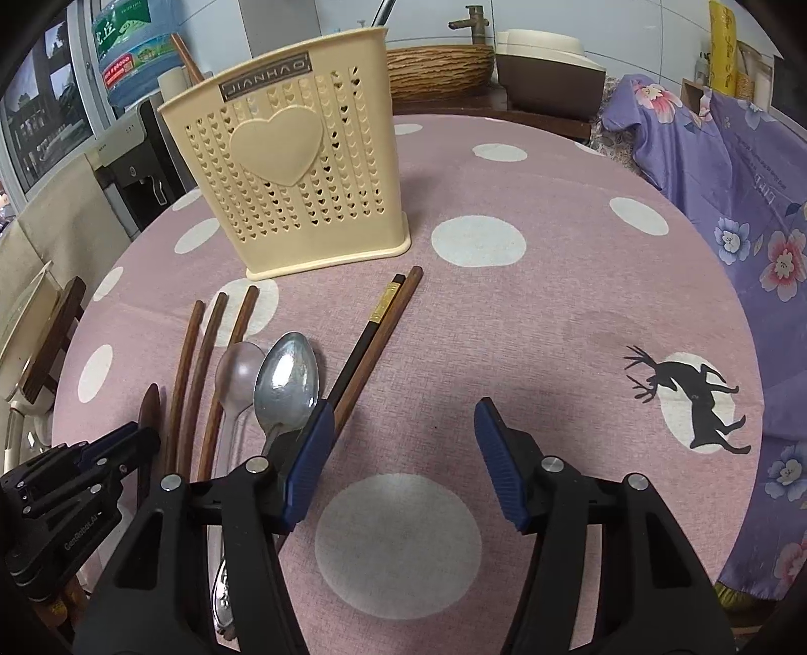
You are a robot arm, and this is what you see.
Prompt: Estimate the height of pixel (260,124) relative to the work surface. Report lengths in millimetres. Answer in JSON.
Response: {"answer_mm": 116}

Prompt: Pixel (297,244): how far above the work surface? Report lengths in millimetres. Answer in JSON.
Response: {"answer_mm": 24}

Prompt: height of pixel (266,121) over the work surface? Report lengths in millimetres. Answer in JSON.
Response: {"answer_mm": 116}

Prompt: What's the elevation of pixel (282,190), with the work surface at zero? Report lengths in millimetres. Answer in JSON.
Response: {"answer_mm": 68}

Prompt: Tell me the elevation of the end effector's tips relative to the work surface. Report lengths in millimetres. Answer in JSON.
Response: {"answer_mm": 17}

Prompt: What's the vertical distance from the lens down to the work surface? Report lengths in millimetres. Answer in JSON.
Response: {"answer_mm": 140}

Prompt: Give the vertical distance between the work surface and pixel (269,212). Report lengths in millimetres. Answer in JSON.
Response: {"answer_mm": 52}

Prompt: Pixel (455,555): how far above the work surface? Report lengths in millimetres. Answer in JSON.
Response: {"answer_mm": 0}

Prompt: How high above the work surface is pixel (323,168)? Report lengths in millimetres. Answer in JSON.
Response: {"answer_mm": 76}

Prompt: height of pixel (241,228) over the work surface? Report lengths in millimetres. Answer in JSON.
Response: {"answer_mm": 48}

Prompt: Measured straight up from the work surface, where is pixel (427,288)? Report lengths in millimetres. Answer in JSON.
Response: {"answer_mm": 0}

